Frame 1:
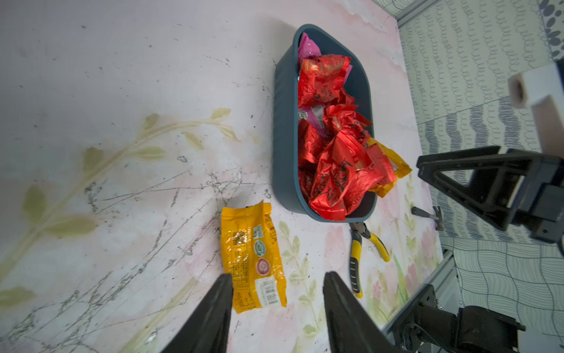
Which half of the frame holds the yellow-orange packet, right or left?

right

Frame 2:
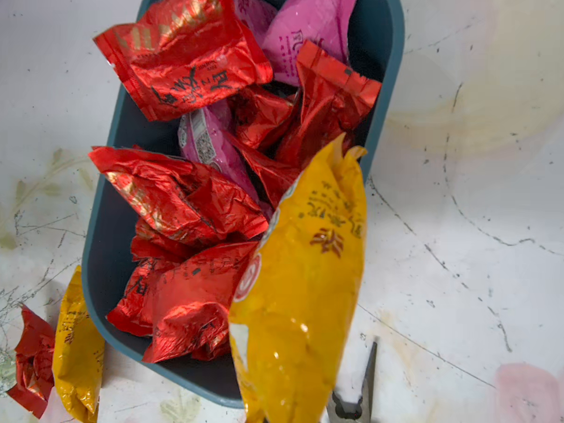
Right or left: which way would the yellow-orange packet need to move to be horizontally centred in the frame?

right

